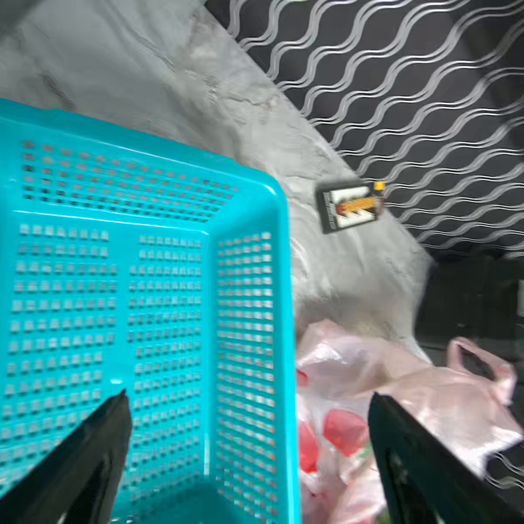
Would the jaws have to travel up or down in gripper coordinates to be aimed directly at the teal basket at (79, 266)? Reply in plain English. Go down.
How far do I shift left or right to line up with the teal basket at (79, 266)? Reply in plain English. Approximately 15.8 centimeters to the left.
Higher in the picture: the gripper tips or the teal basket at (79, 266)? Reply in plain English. In the picture, the teal basket at (79, 266) appears higher than the gripper tips.
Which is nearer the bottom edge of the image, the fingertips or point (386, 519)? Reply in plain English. Point (386, 519) is closer to the bottom edge than the fingertips.
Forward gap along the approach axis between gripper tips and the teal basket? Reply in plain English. About 17.0 centimeters along the axis.
